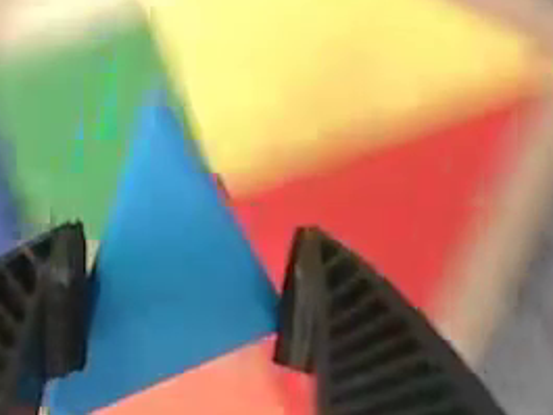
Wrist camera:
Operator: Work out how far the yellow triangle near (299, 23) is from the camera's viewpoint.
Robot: Maybe 18.3 cm.
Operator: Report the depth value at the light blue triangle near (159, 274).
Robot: 12.9 cm or so.
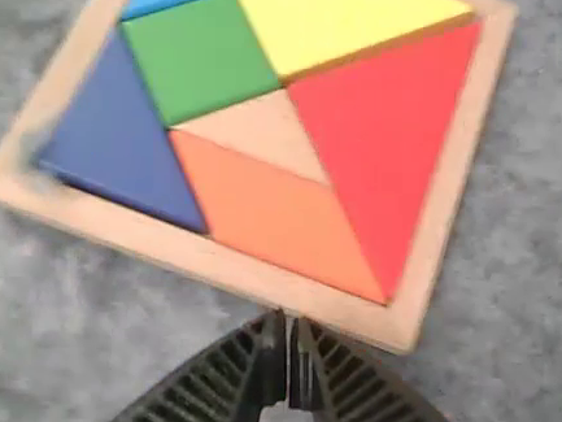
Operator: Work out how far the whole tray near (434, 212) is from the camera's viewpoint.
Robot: Maybe 16.9 cm.
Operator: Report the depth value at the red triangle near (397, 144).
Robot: 17.2 cm or so.
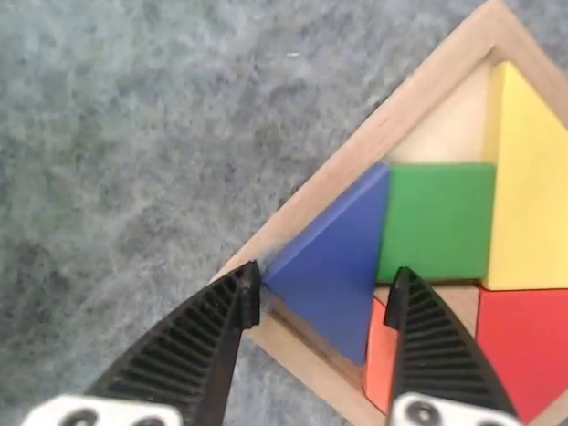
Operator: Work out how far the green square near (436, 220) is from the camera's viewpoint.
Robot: Maybe 13.3 cm.
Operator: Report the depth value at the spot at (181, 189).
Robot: 13.2 cm or so.
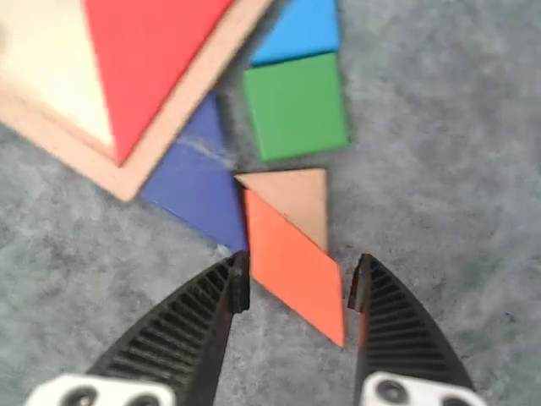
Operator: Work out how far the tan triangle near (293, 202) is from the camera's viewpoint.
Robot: Maybe 15.2 cm.
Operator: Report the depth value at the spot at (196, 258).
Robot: 15.9 cm or so.
